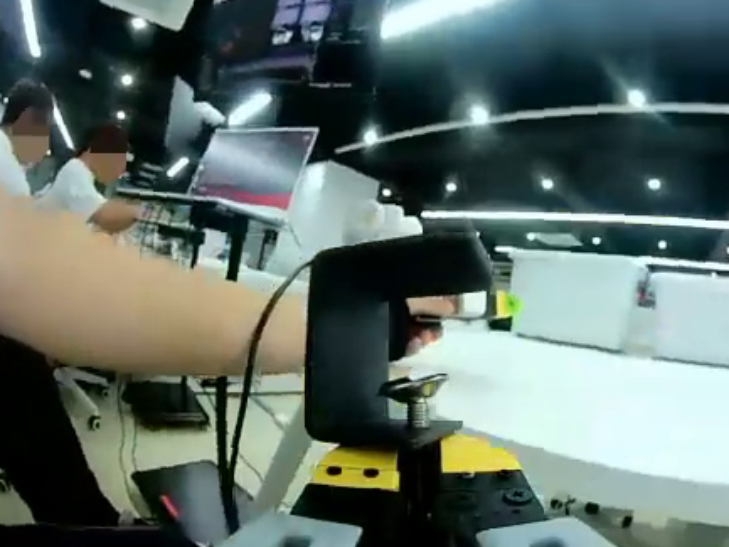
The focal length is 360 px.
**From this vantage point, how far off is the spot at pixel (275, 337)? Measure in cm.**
24.0 cm

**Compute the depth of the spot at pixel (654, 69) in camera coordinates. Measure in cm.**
179.0 cm

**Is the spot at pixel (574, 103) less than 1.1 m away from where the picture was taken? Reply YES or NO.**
NO

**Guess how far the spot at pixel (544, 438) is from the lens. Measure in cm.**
17.0 cm

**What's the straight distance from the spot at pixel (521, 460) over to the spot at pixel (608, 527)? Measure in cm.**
133.0 cm

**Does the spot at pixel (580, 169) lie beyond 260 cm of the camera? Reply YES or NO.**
YES

